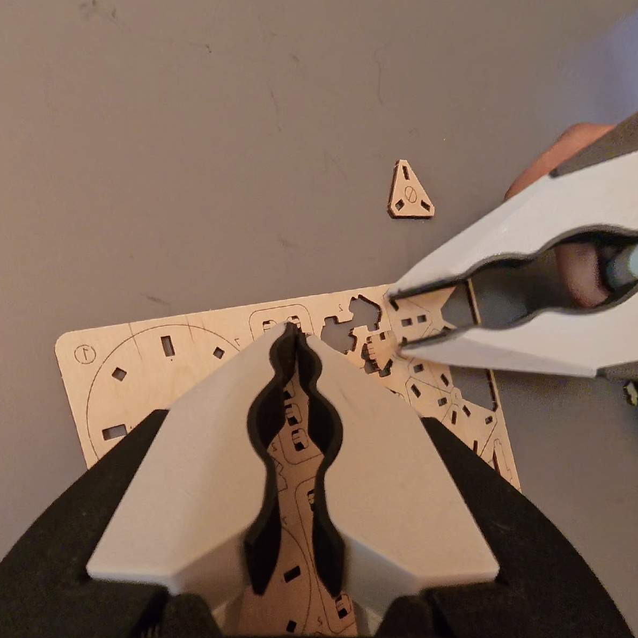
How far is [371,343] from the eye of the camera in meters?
0.177

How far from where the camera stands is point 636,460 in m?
0.300

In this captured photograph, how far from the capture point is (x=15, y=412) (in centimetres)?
10.4

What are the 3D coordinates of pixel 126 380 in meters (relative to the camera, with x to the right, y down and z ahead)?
(-0.056, 0.019, 0.121)

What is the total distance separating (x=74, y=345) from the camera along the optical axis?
0.115 m

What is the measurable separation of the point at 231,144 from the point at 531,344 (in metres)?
0.124

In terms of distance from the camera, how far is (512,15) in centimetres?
31.0

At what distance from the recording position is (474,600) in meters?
0.057

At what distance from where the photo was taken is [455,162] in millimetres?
241

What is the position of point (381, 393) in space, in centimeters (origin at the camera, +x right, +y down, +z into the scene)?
(1.5, 1.9, 10.3)

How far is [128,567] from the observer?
2.33 inches

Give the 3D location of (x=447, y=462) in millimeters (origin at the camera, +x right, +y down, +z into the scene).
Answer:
(25, 29, 82)

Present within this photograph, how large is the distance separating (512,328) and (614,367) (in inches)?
1.33

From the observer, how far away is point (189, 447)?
0.083 metres
